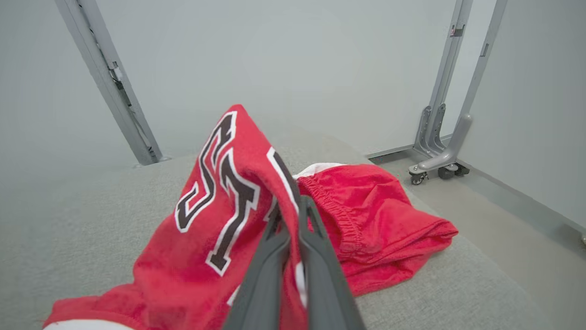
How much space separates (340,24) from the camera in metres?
0.604

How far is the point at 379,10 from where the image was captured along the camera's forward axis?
24.21 inches

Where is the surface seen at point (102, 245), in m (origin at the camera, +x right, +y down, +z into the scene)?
(-0.213, 0.089, 0.246)

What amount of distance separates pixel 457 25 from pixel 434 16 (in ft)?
0.309

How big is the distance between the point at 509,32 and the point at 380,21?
302 mm

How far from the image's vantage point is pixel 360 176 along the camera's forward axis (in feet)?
0.866

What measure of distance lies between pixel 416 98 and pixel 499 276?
71.9cm

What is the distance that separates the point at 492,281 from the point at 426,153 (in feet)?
2.561

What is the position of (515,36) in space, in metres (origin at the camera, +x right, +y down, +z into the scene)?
(0.523, -0.304, 0.543)

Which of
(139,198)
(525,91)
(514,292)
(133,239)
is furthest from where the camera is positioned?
(525,91)

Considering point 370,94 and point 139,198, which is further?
point 370,94

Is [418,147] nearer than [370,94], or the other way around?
[370,94]

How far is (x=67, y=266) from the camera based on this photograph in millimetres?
223

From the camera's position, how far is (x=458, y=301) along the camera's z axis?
185mm

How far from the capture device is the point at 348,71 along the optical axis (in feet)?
2.204

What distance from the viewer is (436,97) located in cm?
81.0

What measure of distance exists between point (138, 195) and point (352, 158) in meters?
0.330

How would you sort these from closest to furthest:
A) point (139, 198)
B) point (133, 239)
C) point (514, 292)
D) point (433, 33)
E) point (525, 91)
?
point (514, 292)
point (133, 239)
point (139, 198)
point (525, 91)
point (433, 33)

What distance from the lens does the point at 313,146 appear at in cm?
44.2

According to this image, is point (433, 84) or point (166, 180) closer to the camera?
point (166, 180)

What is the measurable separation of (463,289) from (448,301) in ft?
0.067

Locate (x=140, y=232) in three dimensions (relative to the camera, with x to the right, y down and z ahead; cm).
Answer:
(-17.7, 7.8, 25.9)

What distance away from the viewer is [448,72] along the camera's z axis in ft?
2.513
